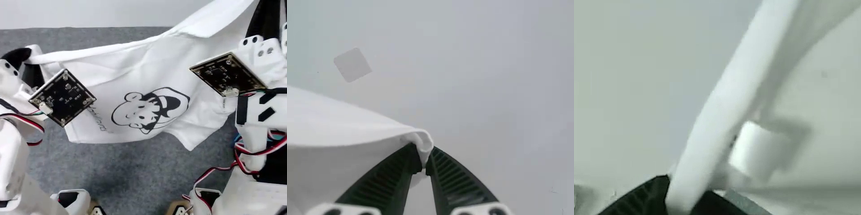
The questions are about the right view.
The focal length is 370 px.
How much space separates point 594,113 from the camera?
499 mm

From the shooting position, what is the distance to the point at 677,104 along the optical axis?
0.524 meters

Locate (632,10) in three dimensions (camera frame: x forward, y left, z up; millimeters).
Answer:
(429, 98, 112)

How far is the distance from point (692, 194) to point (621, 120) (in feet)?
1.373

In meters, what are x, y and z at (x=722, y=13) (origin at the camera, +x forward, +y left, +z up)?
(0.459, -0.006, 0.115)

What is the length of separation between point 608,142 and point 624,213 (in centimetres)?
44.9

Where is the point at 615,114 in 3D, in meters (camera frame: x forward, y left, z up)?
(0.508, 0.142, -0.010)

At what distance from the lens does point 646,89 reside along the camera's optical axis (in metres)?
0.496

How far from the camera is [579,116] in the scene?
496 mm

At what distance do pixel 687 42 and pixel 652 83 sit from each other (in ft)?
0.241

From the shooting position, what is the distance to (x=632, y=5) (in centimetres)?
42.5

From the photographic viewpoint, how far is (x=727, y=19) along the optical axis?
0.466 meters

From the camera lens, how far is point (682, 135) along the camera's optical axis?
559 mm

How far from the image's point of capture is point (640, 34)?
0.448 m

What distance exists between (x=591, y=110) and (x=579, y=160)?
95 millimetres

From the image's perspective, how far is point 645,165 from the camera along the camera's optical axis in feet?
1.893

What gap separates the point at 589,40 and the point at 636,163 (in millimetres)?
216

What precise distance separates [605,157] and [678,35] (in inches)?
8.79
